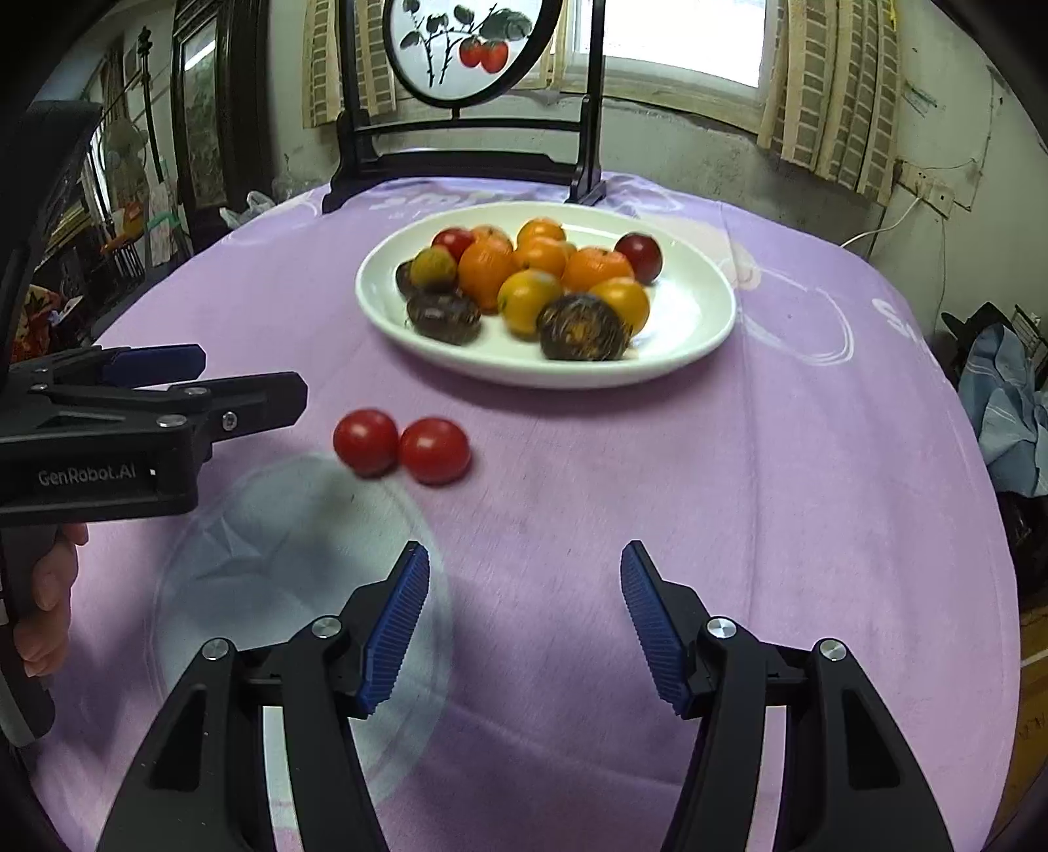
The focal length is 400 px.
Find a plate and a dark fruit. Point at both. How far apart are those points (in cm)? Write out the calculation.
Plate: pixel (693, 297), depth ≈ 26.1 cm
Dark fruit: pixel (580, 326), depth ≈ 18.8 cm
Gap across the image ≈ 10.7 cm
Depth gap = 26.1 − 18.8 = 7.3 cm
Total distance = √(gap across the image² + depth gap²) = √(10.7² + 7.3²) = 13.0 cm
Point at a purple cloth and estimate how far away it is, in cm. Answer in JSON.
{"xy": [805, 477], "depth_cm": 17.4}
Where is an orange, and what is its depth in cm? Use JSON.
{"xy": [591, 264], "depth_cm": 23.1}
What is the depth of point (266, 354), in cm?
23.3
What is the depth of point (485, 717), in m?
0.115
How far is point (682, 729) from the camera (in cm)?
10.9
